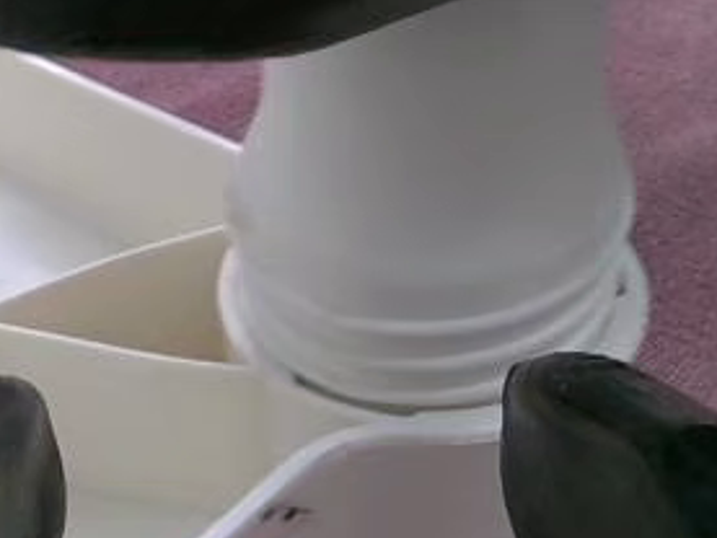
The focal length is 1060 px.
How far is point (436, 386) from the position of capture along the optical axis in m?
0.148

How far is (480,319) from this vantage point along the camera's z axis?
14.3 centimetres

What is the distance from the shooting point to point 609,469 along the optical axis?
0.082m

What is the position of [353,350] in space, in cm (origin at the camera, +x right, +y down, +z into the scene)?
(-0.1, 1.1, 14.7)

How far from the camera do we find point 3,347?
17.0 centimetres

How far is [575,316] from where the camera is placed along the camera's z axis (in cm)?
15.2

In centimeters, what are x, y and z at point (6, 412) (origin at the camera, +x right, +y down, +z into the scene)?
(-3.0, 1.2, 8.7)

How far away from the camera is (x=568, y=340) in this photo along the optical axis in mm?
152

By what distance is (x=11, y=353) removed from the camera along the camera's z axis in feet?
0.557

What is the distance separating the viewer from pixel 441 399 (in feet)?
0.488

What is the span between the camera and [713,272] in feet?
0.774

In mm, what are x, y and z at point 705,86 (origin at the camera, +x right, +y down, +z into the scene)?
(89, -47, 295)
